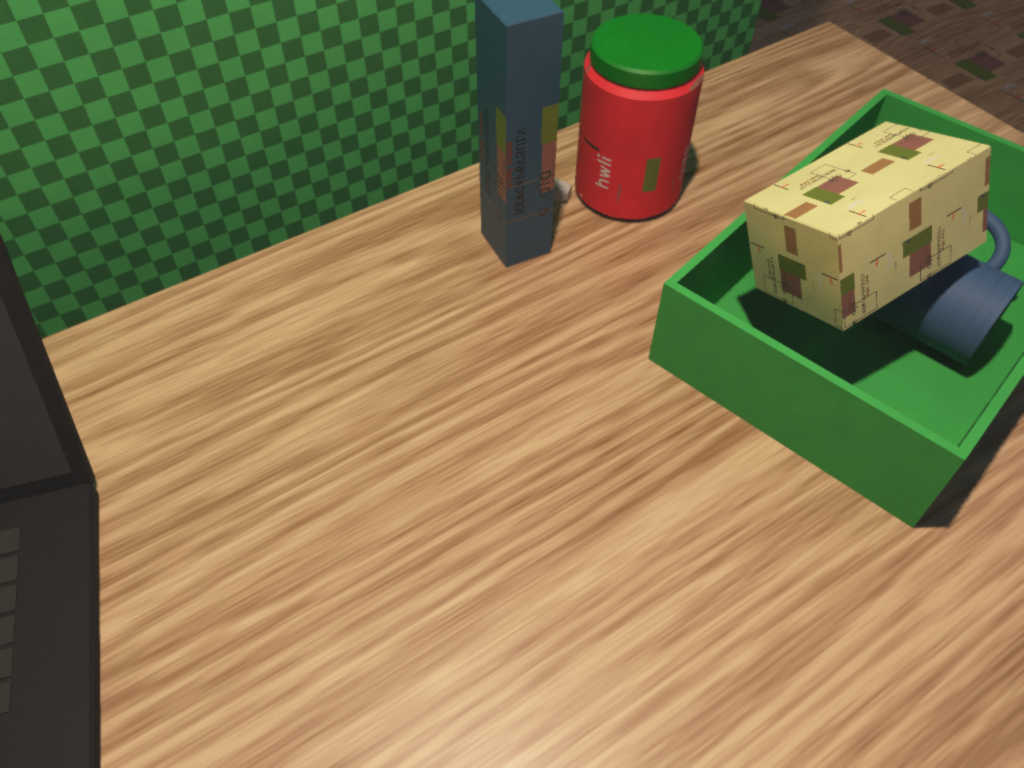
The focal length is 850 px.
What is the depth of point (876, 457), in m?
0.50
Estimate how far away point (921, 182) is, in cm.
49.3
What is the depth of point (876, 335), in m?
0.61
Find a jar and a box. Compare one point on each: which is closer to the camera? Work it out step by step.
Jar: pixel (637, 114), depth ≈ 61.0 cm
Box: pixel (869, 221), depth ≈ 48.2 cm
Comparison: 48.2 < 61.0
Answer: box
